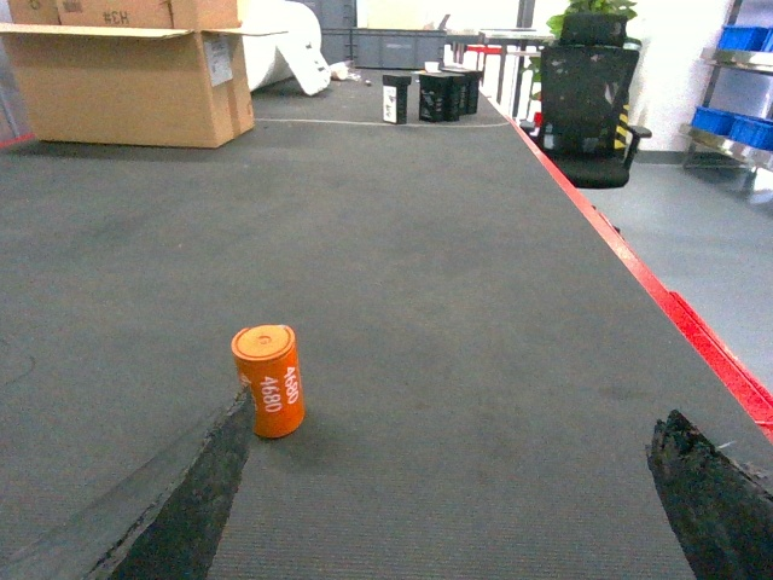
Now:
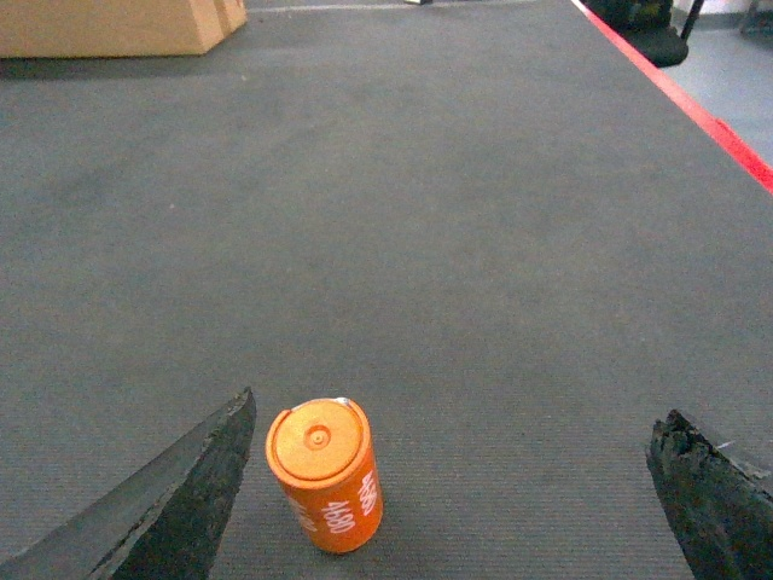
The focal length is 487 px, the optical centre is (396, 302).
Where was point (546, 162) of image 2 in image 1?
[466, 233]
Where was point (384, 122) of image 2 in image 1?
[350, 201]
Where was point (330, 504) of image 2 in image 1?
[266, 378]
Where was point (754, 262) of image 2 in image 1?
[595, 299]
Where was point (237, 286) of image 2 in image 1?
[222, 295]
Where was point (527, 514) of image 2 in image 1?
[398, 422]
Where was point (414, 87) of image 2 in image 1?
[378, 180]
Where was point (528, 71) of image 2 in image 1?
[469, 174]
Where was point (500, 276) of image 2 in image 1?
[414, 298]
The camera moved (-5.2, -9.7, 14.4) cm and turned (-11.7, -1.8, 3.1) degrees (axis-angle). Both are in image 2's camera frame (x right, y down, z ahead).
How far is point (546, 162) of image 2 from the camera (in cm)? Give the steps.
Same point in image 1: (466, 233)
Lens distortion: small
Without the rotation = (466, 233) rotated by (11.7, 1.8, -3.1) degrees = (479, 122)
Parallax in x = 479 − 546 = -67 px
Pixels from centre = 479 − 396 = 83 px
Depth = (focal length × move right − pixels from centre × move ahead) ÷ parallax = (487 × (-5.2) − 83 × 14.4) ÷ (-67) = (-2532.4 − 1195.2) ÷ (-67) = -3727.6 ÷ (-67) = 55.6 cm
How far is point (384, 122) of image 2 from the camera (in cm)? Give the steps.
Same point in image 1: (350, 201)
Lens distortion: small
Without the rotation = (350, 201) rotated by (11.7, 1.8, -3.1) degrees = (354, 94)
Parallax in x = 354 − 384 = -30 px
Pixels from centre = 354 − 396 = -42 px
Depth = (focal length × move right − pixels from centre × move ahead) ÷ parallax = (487 × (-5.2) − (-42) × 14.4) ÷ (-30) = (-2532.4 − (-604.8)) ÷ (-30) = -1927.6 ÷ (-30) = 64.3 cm
